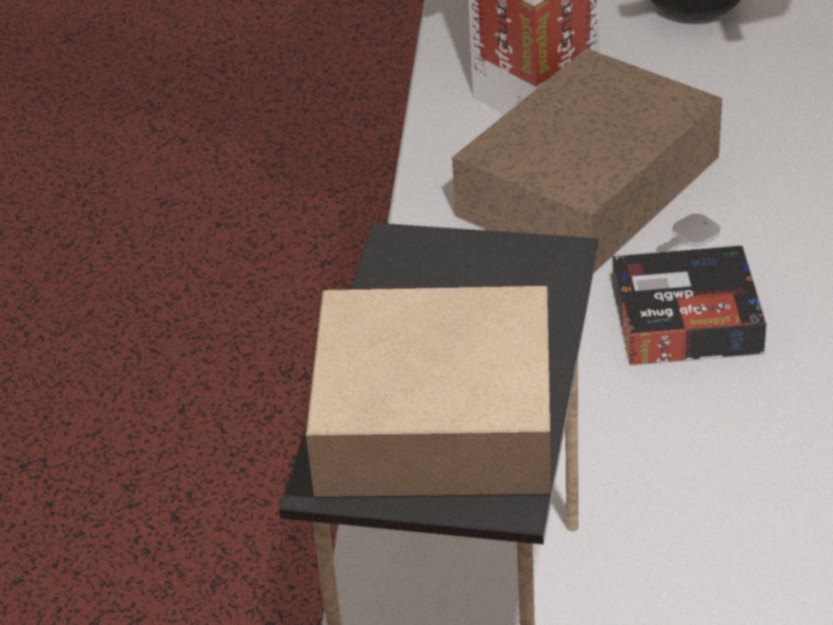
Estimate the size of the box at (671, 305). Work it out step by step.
Real size ~ 8.6 cm
Opposite edges: (618, 310), (758, 298)
Size in pixels = sqrt((758 - 618)**2 + (310 - 298)**2) = 141 px
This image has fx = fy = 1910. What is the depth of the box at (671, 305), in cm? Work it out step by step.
Depth = focal length * real size / size in pixels = 1910 * 8.6 / 141 = 116.5 cm
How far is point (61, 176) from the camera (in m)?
2.396
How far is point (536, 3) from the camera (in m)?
1.296
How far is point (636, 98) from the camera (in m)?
1.299
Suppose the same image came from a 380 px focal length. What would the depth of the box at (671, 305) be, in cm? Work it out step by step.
Depth = focal length * real size / size in pixels = 380 * 8.6 / 141 = 23.2 cm
